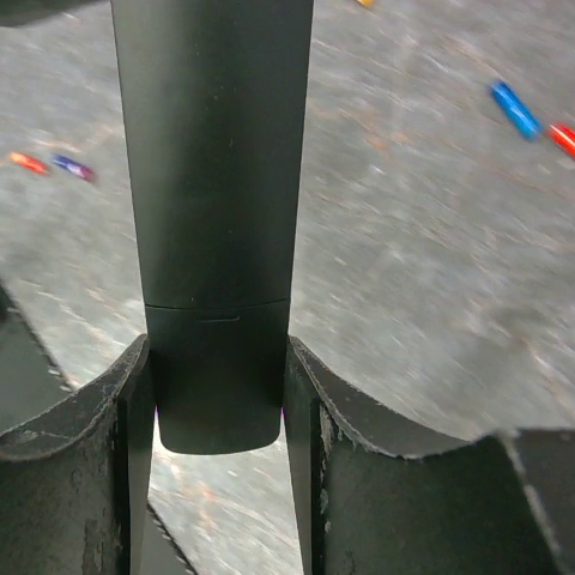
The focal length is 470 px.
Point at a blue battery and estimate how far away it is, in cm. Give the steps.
Position in the image: (503, 95)
Opposite edges: (493, 82), (536, 135)
Apparent size = √((536 − 493)² + (135 − 82)²) = 68 px
True size ≈ 4.5 cm
Distance = focal length × true size / apparent size = 470 × 4.5 / 68 = 31.1 cm
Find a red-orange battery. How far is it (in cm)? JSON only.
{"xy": [561, 134], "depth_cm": 27.9}
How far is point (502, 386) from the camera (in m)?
0.271
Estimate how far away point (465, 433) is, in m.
0.273
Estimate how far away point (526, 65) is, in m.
0.302
